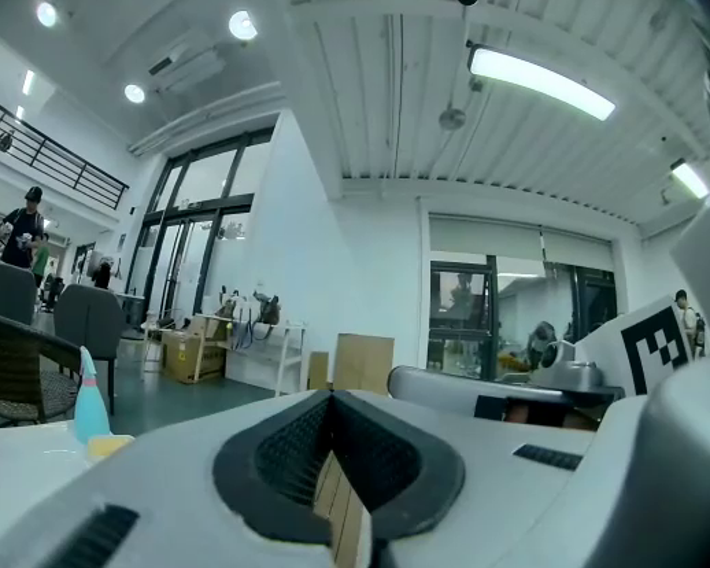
Q: The spot at pixel (326, 372) and the spot at pixel (513, 228): which of them is farther from the lens? Reply in plain English.
A: The farther one is the spot at pixel (513, 228).
Q: Estimate the camera's range to the spot at pixel (437, 251). In m, please. No need to be exact. Reply in plain English.
A: The spot at pixel (437, 251) sits about 2.5 m away.
Q: Could you estimate how far the spot at pixel (396, 309) is from the camera? In m, please. No need to be exact. Reply in plain English.
A: Roughly 2.3 m.
Q: Need depth of the spot at pixel (447, 272) from the camera. In m, please. No need to be exact. Reply in plain English.
A: The camera is 2.5 m from the spot at pixel (447, 272).
Q: How far apart are the spot at pixel (326, 372) and the spot at pixel (177, 144) in real space, point to point? In m, please. No need to be exact. Reply in plain English.
A: 5.9 m
